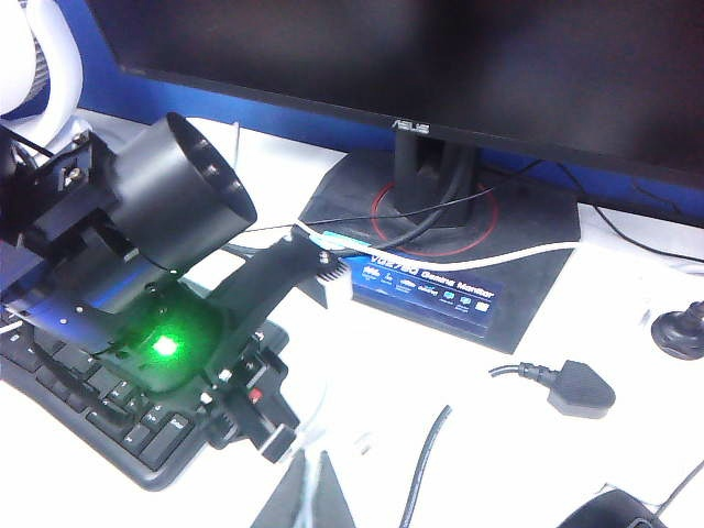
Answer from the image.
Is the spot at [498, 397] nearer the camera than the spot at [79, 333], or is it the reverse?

the spot at [79, 333]

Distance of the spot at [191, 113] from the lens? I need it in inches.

27.2 inches

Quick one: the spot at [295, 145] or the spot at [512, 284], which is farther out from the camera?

the spot at [295, 145]

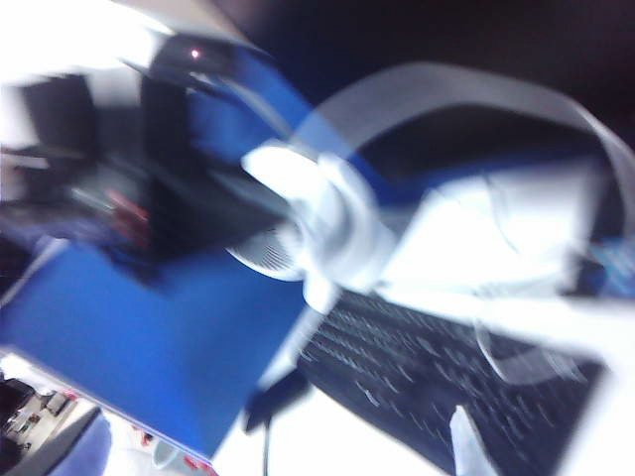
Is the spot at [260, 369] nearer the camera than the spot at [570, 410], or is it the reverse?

the spot at [570, 410]

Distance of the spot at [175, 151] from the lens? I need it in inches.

8.9 inches

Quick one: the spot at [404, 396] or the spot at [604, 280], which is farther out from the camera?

the spot at [404, 396]

